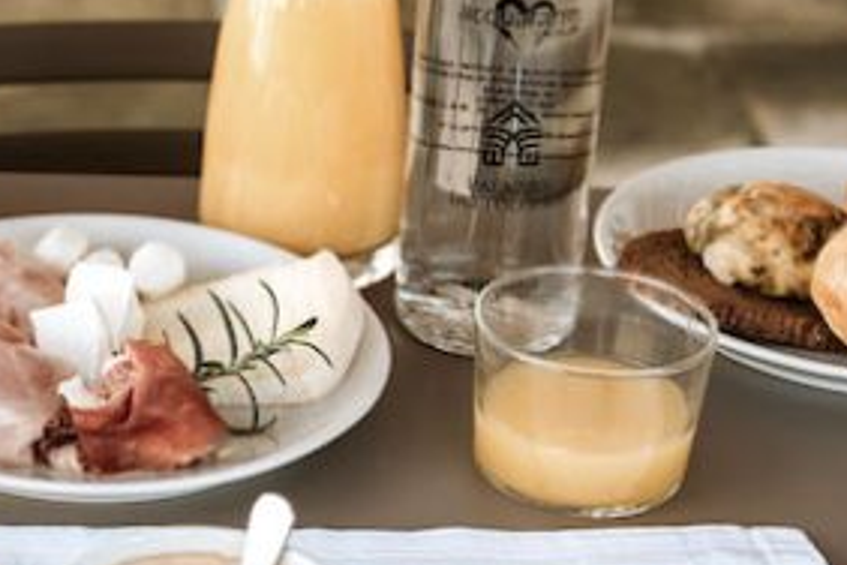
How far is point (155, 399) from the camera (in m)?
0.94
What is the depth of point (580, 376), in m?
0.95
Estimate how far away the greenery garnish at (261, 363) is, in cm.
99.9
